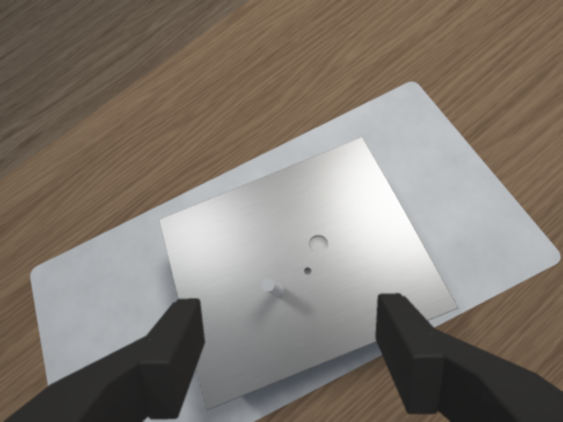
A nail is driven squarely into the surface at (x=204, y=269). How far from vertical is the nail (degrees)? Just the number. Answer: 0
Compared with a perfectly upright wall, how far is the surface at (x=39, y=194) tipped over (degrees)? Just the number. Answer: 90
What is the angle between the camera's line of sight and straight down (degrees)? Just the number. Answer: 20
